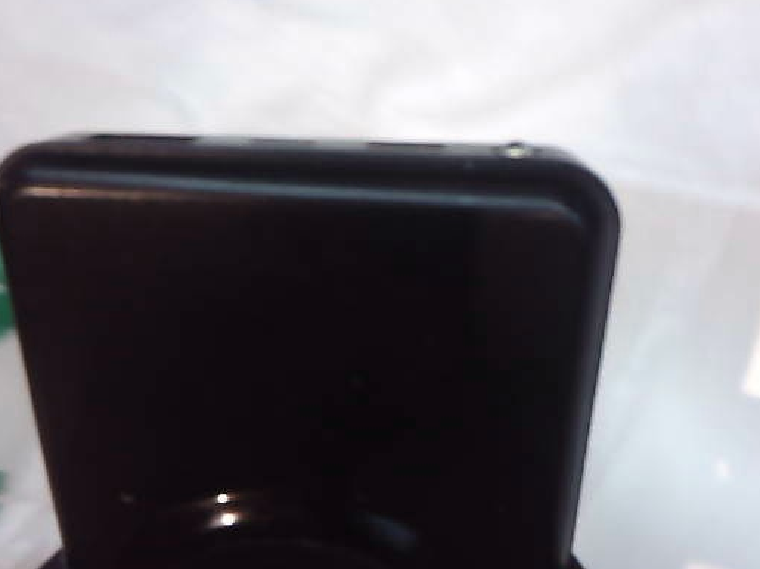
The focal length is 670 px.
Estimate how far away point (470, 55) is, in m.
0.210
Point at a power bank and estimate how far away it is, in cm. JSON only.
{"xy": [309, 388], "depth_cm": 7.8}
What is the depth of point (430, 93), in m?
0.217
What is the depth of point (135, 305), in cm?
7.7
